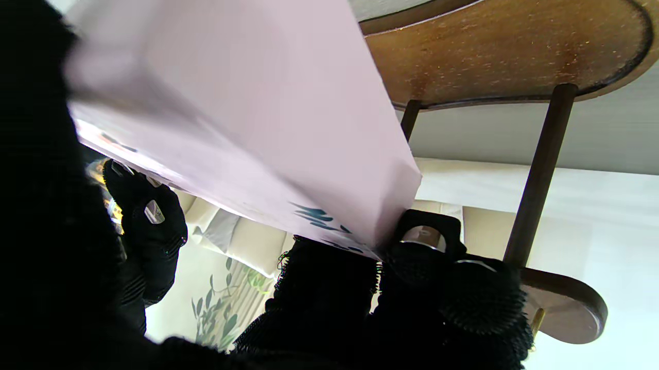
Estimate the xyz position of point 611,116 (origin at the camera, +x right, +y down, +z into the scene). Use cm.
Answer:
(24.5, -6.7, 23.4)

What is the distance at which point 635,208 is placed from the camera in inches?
11.88

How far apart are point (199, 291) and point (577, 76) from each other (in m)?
0.835

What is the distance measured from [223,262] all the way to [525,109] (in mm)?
707

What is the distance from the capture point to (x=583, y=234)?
32.2 cm

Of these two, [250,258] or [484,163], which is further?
[250,258]

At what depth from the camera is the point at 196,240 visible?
843 millimetres

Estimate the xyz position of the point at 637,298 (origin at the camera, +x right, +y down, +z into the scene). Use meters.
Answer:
(0.321, 0.104, 0.280)

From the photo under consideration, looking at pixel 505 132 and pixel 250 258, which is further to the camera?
pixel 250 258

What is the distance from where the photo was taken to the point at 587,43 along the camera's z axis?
16.8 cm

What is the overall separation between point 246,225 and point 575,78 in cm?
65.2

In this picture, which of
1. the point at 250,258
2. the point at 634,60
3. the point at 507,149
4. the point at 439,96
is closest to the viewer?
the point at 634,60

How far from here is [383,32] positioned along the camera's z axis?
0.227 meters

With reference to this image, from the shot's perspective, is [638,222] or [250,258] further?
[250,258]

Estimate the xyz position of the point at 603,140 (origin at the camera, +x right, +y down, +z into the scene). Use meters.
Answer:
(0.275, -0.055, 0.271)

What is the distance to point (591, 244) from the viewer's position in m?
0.315

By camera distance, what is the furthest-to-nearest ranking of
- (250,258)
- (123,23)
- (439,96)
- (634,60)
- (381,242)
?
(250,258) → (439,96) → (634,60) → (381,242) → (123,23)

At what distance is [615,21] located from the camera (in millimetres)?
148

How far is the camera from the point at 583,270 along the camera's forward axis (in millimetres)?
309

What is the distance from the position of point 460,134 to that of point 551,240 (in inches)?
6.70

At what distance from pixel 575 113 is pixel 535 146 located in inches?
3.83

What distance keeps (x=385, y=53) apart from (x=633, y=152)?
10.39 inches

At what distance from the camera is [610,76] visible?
0.602 ft
